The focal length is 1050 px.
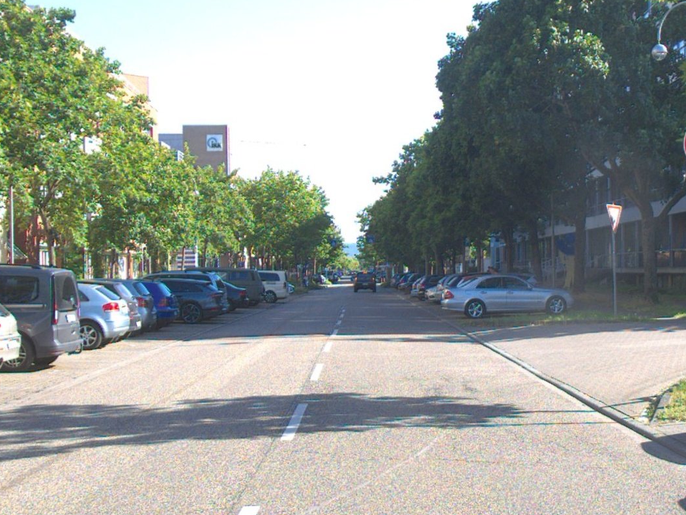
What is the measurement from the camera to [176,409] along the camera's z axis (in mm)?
13185

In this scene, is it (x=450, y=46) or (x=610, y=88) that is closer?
(x=610, y=88)

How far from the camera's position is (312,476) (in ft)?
27.4

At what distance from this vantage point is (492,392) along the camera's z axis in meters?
14.2

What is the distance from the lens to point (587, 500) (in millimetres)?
7229

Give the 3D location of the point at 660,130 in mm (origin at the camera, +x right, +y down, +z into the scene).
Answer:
(9557, -3650, 31040)

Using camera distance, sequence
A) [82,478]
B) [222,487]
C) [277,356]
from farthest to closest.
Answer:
[277,356] > [82,478] > [222,487]

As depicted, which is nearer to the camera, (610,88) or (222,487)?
(222,487)

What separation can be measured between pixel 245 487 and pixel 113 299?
17.2m

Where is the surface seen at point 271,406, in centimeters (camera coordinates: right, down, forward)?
(-87, 175, 1310)

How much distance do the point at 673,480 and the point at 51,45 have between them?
29.7 metres

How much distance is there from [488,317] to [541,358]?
12692 mm

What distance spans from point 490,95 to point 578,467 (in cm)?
2353

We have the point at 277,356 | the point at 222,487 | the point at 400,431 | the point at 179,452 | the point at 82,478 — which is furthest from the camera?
the point at 277,356

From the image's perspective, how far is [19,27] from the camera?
32874mm

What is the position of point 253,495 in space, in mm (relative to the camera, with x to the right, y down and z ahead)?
(-643, 1629, 7639)

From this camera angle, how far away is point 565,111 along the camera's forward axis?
35452 mm

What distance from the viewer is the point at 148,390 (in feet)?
51.0

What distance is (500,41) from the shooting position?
33.3 m

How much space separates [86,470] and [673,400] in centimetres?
653

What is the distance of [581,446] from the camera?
9702mm

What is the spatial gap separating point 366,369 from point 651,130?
17033mm

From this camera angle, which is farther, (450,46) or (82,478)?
(450,46)
